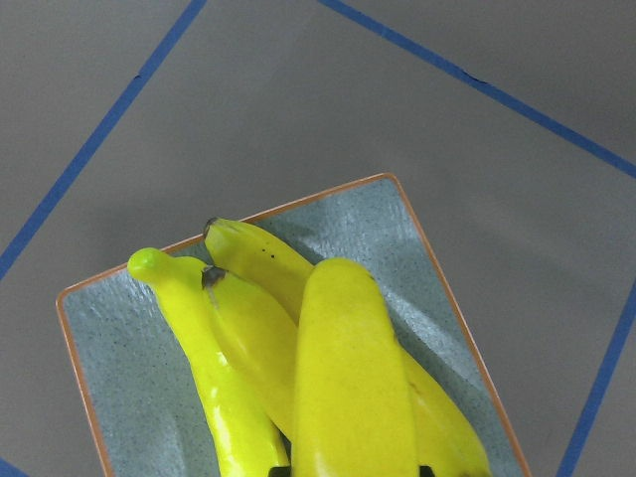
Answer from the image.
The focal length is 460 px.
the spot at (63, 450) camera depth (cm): 29.4
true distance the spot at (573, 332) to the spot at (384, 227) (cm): 17.7
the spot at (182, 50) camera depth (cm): 35.4
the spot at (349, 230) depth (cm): 28.0
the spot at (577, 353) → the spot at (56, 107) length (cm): 42.1
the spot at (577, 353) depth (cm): 33.6
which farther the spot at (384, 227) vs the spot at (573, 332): spot at (573, 332)
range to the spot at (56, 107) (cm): 33.6
